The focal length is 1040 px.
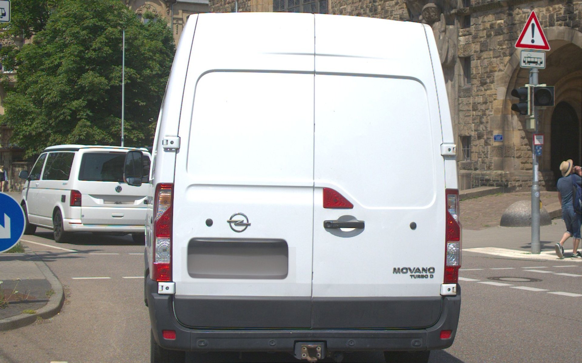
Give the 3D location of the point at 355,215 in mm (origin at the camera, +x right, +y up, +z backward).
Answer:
(404, -230, -6322)

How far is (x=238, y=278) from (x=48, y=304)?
444 cm

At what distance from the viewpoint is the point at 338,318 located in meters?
6.26

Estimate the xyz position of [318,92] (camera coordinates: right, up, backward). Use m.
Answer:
(0.18, 0.51, -6.30)

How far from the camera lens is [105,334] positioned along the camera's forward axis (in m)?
9.13

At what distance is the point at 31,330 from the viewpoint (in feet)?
31.2

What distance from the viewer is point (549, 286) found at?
14.2 meters

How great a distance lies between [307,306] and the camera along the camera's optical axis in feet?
20.5

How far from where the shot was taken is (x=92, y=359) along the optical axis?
8.00 meters

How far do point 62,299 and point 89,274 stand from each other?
3543mm

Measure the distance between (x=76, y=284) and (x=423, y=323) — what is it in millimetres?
7261

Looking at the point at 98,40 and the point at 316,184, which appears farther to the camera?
the point at 98,40

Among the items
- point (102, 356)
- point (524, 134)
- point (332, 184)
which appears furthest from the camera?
point (524, 134)

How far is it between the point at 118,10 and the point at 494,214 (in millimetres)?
29246

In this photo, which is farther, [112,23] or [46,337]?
[112,23]

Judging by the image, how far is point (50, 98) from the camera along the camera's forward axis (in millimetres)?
56241

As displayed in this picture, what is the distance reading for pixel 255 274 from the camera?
6309 millimetres

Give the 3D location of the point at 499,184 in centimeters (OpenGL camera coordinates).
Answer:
(695, -23, -3425)

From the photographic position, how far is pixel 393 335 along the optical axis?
21.2 ft

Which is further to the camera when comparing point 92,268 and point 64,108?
point 64,108

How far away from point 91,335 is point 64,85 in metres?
44.5

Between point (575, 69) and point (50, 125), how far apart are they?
92.9 feet

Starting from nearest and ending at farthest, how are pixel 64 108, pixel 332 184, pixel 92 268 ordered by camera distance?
pixel 332 184 → pixel 92 268 → pixel 64 108
